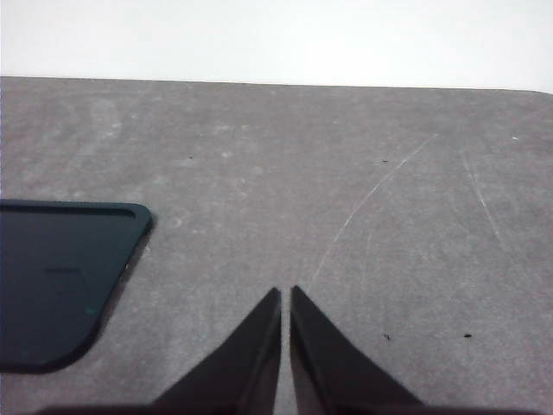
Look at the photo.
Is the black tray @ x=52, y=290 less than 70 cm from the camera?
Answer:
yes
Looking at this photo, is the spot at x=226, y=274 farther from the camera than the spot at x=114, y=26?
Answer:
no
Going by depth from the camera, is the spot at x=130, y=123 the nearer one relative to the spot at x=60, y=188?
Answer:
no
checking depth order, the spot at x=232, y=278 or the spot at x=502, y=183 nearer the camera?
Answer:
spot at x=232, y=278
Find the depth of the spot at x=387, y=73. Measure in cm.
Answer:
68.9
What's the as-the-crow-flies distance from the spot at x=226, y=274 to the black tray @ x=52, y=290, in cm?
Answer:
11.8
